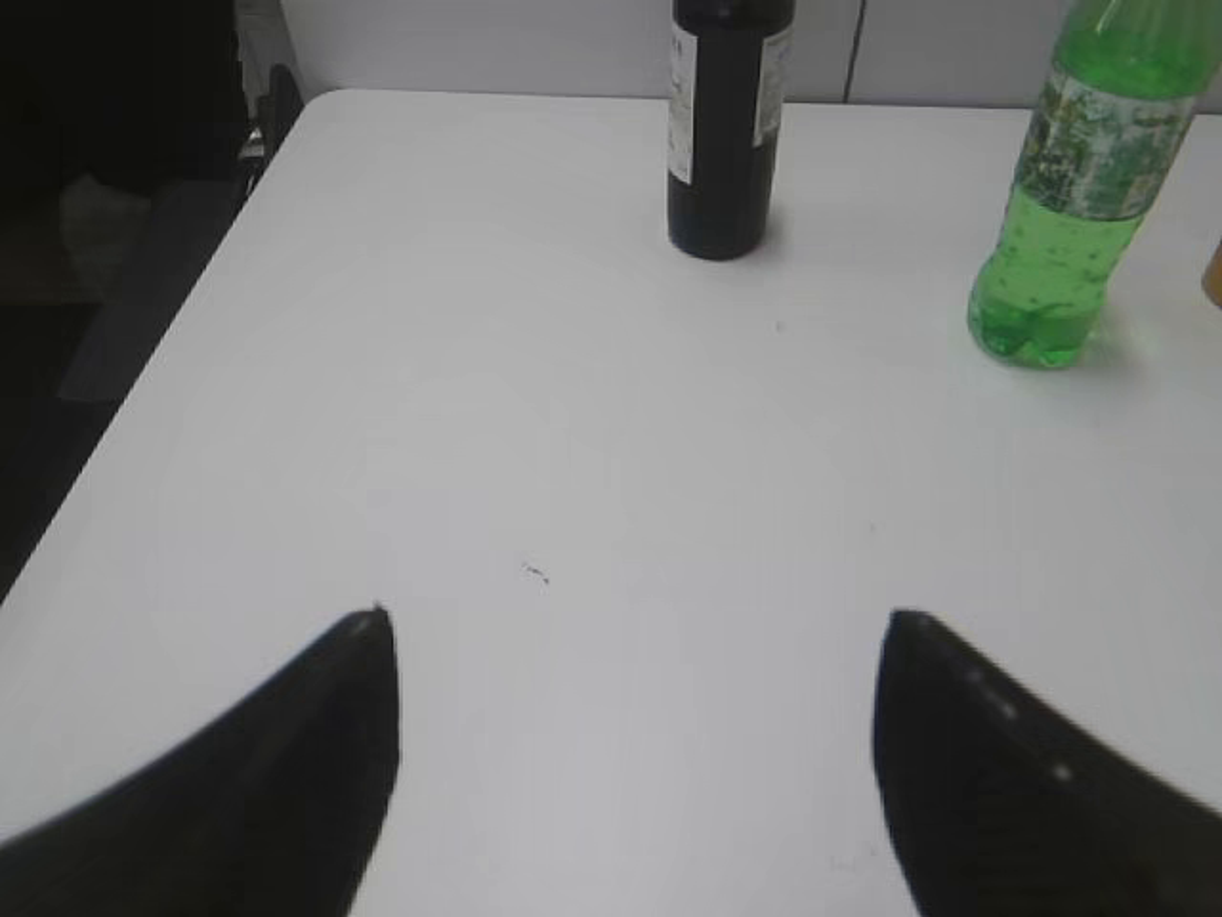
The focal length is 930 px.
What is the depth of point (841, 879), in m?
0.307
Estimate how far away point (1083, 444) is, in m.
0.441
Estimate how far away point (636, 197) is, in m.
0.570
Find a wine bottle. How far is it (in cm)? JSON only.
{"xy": [728, 42], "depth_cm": 43.2}
